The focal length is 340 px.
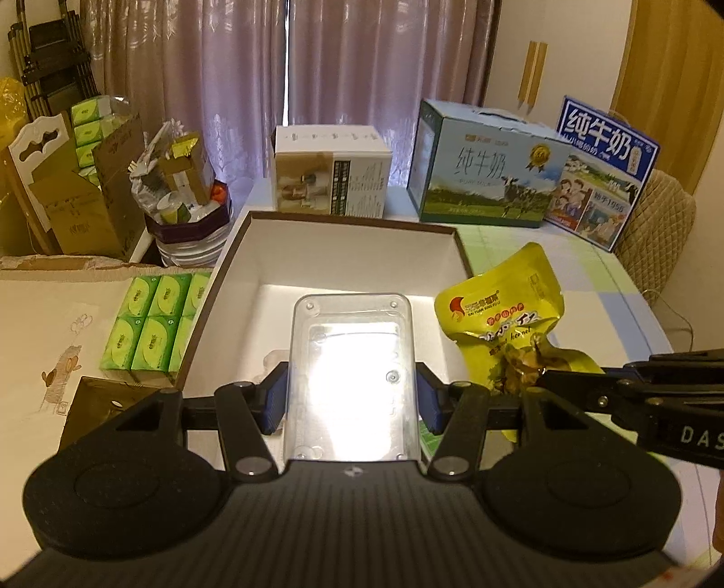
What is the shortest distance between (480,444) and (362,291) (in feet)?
1.280

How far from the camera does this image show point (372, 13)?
103.8 centimetres

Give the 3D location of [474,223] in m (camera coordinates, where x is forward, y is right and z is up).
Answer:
(0.607, 0.230, 0.119)

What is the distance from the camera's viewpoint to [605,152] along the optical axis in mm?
496

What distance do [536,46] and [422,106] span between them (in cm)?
64.3

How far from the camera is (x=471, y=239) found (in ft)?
1.902

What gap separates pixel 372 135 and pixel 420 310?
31.4 centimetres

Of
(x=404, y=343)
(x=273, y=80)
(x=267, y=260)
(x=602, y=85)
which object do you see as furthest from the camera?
(x=273, y=80)

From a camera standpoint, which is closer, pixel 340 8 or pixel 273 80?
pixel 340 8

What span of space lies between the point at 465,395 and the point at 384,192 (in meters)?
0.489

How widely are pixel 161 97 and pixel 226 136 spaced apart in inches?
15.65

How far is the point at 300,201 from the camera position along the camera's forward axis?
1.719 feet

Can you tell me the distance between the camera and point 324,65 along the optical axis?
119.7cm

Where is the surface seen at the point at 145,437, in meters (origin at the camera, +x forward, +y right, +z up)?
(0.060, -0.047, -0.034)

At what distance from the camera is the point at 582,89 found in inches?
23.78

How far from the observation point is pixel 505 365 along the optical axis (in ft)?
0.568

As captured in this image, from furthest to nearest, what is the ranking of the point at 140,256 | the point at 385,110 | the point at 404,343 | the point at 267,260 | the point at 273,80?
the point at 385,110 > the point at 273,80 > the point at 140,256 > the point at 267,260 > the point at 404,343

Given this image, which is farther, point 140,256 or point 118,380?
point 140,256

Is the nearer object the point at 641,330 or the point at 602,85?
the point at 641,330

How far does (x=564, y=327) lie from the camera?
0.439 m

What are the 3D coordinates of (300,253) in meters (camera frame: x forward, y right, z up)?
(0.414, -0.066, 0.040)

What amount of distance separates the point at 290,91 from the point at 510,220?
1.100m

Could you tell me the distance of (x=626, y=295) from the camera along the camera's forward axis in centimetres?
50.8
